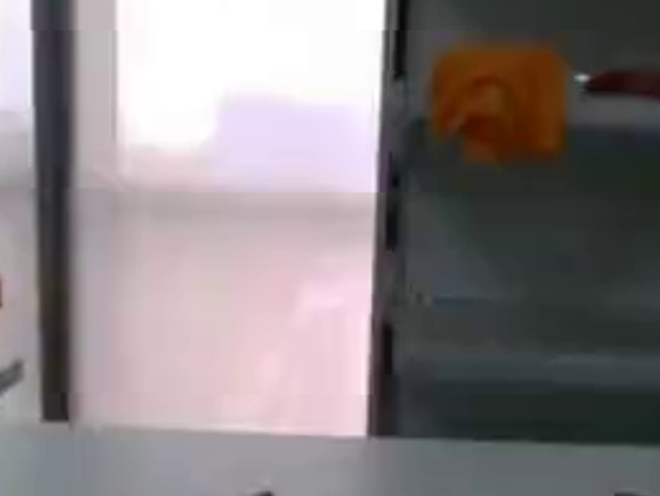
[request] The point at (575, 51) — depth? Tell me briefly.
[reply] Roughly 1.51 m from the viewpoint.
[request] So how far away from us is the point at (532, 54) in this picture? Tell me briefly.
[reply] About 1.12 m.
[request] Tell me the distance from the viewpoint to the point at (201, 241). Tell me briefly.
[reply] Around 1.78 m.
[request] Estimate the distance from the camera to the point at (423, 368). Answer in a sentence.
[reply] It's roughly 1.15 m from the lens.
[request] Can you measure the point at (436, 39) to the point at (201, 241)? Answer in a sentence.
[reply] They're about 0.64 m apart.
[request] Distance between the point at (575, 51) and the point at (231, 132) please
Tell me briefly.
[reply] Just about 0.70 m.
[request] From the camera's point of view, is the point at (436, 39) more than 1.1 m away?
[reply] yes
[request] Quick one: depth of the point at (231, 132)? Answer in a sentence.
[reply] It's roughly 1.75 m from the lens.
